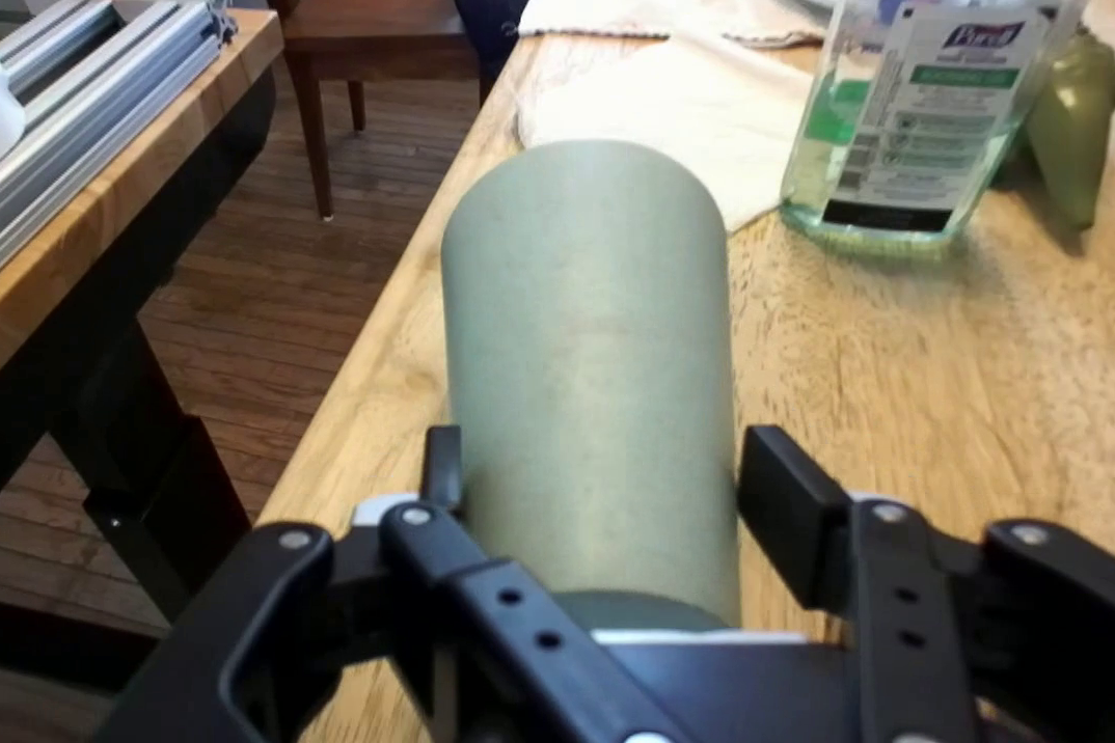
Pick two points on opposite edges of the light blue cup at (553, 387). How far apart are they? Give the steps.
Actual span ≈ 6.1 cm
Endpoints: (447, 392), (732, 380)
Apparent span = √((732 − 447)² + (392 − 380)²) = 285 px
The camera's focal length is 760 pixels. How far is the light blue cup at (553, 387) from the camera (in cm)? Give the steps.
Distance = focal length × actual span ÷ apparent span = 760 × 6.1 ÷ 285 = 16.3 cm
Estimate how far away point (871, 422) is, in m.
0.24
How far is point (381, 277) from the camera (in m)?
1.73
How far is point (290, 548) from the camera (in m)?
0.11
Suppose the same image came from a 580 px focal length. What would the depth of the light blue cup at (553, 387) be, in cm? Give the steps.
Distance = focal length × actual span ÷ apparent span = 580 × 6.1 ÷ 285 = 12.4 cm
